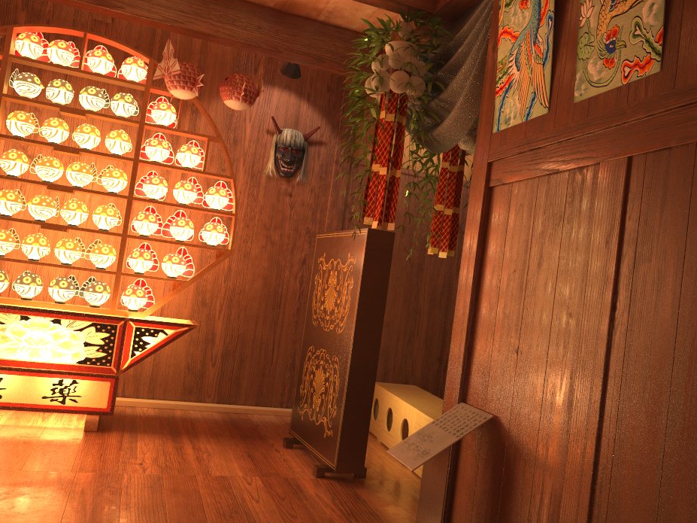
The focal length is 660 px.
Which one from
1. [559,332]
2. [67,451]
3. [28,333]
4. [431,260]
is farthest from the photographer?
[431,260]

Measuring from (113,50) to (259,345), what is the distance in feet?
7.24

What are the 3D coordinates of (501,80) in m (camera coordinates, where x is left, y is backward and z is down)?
(-0.60, -2.55, -0.71)

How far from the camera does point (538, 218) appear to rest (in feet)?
7.34

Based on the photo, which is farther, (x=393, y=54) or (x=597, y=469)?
(x=393, y=54)

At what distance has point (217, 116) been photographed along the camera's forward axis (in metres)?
4.70

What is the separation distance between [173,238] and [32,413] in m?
1.36

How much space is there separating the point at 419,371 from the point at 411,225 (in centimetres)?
113

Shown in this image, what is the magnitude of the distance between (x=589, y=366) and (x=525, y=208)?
685mm

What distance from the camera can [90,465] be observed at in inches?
122

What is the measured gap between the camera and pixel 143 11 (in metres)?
3.78

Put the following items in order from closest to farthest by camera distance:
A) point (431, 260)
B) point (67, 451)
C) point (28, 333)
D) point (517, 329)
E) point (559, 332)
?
1. point (559, 332)
2. point (517, 329)
3. point (67, 451)
4. point (28, 333)
5. point (431, 260)

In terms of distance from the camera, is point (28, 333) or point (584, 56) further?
point (28, 333)

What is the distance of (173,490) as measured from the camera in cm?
287

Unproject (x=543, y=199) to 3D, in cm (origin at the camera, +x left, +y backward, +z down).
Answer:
(-66, -223, -21)

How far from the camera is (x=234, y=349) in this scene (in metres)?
4.73

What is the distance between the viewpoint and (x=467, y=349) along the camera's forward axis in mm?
2571

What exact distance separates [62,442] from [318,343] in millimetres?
1355

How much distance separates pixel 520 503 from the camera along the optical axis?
82.9 inches

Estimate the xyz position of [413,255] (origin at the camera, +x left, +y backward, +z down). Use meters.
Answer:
(-0.51, -5.13, -0.05)

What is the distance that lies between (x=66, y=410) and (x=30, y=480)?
954 millimetres

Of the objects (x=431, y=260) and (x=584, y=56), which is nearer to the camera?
(x=584, y=56)

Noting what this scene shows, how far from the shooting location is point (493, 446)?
2.31 m
